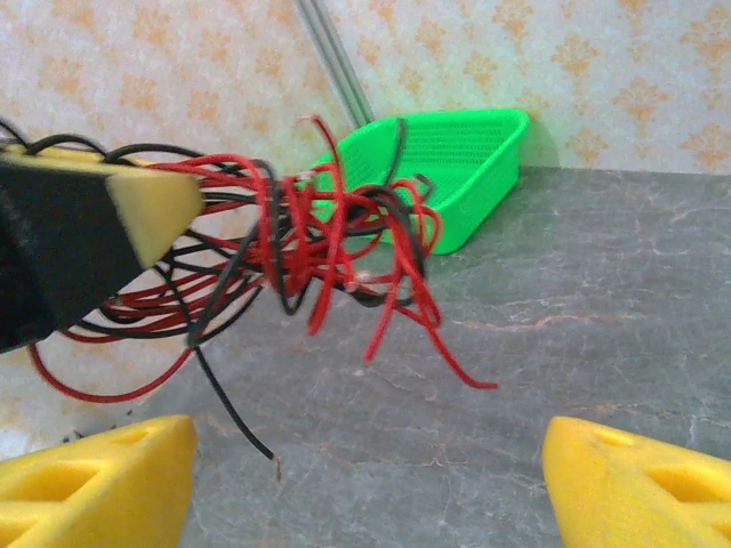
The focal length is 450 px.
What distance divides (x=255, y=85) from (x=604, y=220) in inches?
22.90

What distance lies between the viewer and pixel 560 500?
88 mm

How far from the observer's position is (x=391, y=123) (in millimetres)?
832

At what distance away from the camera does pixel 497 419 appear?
1.333 feet

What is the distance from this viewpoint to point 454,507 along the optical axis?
36.4cm

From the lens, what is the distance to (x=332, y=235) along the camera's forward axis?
0.500 feet

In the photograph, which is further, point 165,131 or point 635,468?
point 165,131

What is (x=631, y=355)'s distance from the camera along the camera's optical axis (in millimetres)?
397

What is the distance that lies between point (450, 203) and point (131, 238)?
1.375 feet

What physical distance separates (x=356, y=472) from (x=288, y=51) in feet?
2.25

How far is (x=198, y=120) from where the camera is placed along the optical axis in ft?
2.31

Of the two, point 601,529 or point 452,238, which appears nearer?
point 601,529

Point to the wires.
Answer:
(310,240)

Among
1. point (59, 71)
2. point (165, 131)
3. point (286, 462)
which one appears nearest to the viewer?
point (286, 462)

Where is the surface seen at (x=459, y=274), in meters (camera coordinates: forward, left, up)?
(0.576, -0.115, -0.005)

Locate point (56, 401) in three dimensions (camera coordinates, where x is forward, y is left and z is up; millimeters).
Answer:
(656, 465, -194)

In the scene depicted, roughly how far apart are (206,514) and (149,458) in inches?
18.35

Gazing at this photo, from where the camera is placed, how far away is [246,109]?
0.75 m
